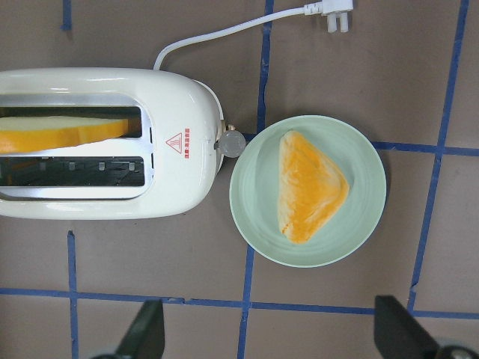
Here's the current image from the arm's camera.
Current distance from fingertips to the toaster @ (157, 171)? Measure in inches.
6.7 in.
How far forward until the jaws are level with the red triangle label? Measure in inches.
5.4 in.
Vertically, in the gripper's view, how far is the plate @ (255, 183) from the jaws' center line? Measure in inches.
Up by 0.9 in.
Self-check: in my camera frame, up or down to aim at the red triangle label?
Up.
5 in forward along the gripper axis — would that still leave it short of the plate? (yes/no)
Yes.
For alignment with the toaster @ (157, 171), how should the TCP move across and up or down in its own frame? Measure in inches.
Left by 3.3 in, up by 2.0 in.
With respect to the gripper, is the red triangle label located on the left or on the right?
Left.
